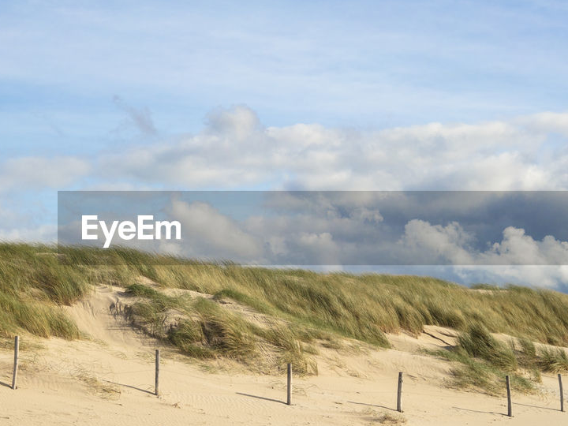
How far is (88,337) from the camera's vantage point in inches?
768

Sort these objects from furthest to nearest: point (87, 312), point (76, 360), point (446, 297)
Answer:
point (446, 297)
point (87, 312)
point (76, 360)

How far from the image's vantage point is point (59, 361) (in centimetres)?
1678

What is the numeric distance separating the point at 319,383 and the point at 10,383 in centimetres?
795

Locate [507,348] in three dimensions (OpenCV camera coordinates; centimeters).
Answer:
(733, 449, 2541)

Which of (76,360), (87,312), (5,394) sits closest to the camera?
(5,394)

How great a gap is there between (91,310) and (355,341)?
26.0 feet

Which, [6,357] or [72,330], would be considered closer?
[6,357]

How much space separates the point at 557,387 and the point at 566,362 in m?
3.03

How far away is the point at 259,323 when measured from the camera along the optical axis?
841 inches

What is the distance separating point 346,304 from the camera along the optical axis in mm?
25629

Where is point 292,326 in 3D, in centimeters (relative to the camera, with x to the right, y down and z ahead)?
(22, 330, 2174)

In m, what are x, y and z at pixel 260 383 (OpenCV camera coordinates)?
(-0.59, 4.27, 18.66)

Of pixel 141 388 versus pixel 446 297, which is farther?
pixel 446 297

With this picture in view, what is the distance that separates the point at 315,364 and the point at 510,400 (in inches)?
199

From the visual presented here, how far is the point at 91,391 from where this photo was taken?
15652 mm

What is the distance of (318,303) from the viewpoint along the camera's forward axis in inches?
1008

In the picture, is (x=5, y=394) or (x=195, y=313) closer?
(x=5, y=394)

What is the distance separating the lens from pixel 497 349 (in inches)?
981

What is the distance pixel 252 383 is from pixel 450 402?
5.33 metres

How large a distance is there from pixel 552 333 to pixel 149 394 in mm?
20479

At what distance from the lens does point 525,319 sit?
31.8 meters

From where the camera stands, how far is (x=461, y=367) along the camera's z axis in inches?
877
